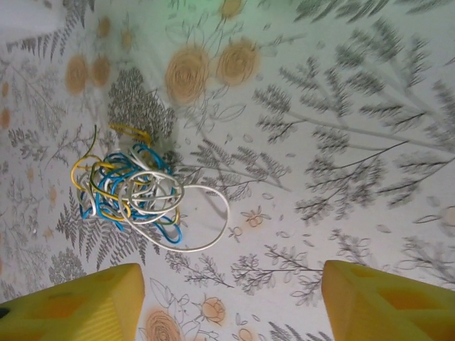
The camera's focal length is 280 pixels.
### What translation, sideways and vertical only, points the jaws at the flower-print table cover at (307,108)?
Right 1.6 in / up 1.5 in.

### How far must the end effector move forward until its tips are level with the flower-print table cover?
3.2 in.

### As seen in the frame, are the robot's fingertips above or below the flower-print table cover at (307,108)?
Below.

